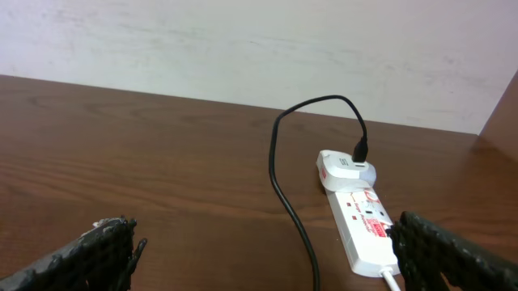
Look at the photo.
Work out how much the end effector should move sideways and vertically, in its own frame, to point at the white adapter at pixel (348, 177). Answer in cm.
11.7 cm right, 10.8 cm down
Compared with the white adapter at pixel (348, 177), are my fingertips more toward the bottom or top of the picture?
bottom
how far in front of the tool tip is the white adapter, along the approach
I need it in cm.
21.9 cm
